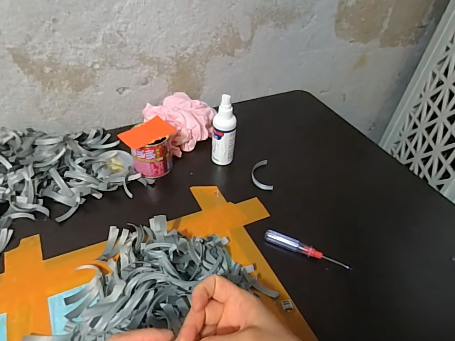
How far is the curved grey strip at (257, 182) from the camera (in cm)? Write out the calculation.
Edge pixels: (261, 160), (268, 191)
True size across the view ≈ 5.5 cm
Apparent size = √((268 - 261)² + (191 - 160)²) = 32 px
Focal length ≈ 310 px
Distance = focal length × true size / apparent size = 310 × 5.5 / 32 = 53.3 cm
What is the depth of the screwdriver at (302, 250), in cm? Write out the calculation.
Edge pixels: (264, 234), (351, 267)
True size across the view ≈ 12.9 cm
Apparent size = √((351 - 264)² + (267 - 234)²) = 93 px
Distance = focal length × true size / apparent size = 310 × 12.9 / 93 = 43.0 cm
